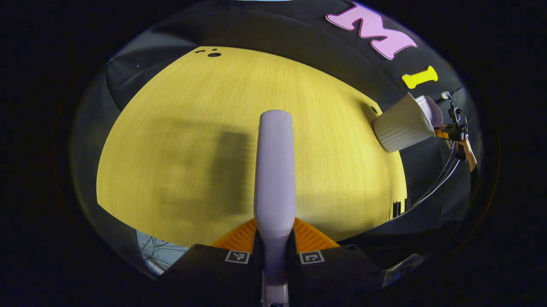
Input: Roughly how far is the spot at pixel column 255, row 247 from the spot at pixel column 297, row 223 in the actual scene in metres?
Output: About 0.053 m.
Input: How distant is the spot at pixel column 172, row 235 from the spot at pixel column 274, row 172 in metres?
Output: About 0.218 m.
Input: Checking: how far is the spot at pixel column 255, row 247 from my camera right now in metres?
Output: About 0.079 m.
Input: Tell me the distance from the viewpoint to the spot at pixel column 276, row 215. Use metres.
Output: About 0.097 m.
